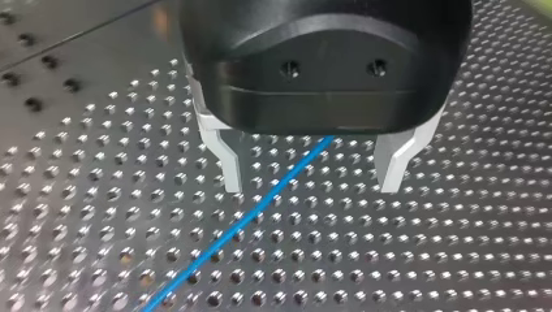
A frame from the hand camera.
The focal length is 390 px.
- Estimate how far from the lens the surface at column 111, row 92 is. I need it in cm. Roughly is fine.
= 31
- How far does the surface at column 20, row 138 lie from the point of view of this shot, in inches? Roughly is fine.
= 11
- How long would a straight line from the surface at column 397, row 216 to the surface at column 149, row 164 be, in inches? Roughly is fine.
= 8
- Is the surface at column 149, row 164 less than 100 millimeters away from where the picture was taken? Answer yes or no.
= No.
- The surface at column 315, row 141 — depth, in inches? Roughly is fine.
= 13
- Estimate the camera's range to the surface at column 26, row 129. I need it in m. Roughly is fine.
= 0.28
